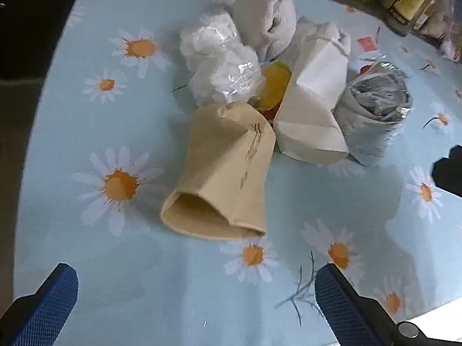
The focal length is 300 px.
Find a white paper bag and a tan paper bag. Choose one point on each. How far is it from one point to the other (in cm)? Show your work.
White paper bag: at (307, 129), depth: about 19.3 cm
Tan paper bag: at (217, 201), depth: about 15.1 cm
Gap in the image plane: about 8.1 cm
Depth gap = 19.3 - 15.1 = 4.2 cm
Total distance = sqrt(gap in the image plane^2 + depth gap^2) = sqrt(8.1^2 + 4.2^2) = 9.1 cm
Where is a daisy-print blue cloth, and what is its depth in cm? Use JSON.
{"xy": [163, 298], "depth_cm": 18.1}
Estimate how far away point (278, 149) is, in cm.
23.6
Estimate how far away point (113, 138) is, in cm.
21.4
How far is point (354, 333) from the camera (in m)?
0.075
